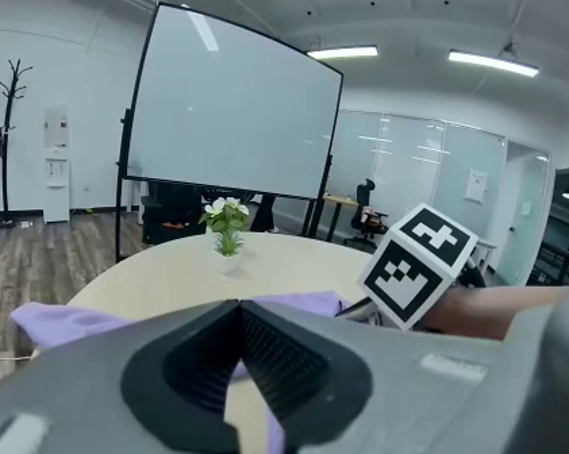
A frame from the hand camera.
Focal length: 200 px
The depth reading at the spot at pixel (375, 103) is 130.1 in.
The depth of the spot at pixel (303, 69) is 39.5 in.
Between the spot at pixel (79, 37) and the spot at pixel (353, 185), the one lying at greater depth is the spot at pixel (353, 185).
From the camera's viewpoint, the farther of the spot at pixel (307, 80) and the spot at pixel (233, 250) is the spot at pixel (307, 80).
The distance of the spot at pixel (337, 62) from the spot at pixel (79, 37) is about 171.8 in.
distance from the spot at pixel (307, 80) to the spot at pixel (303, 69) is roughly 2.7 in
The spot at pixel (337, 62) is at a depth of 134.8 in.
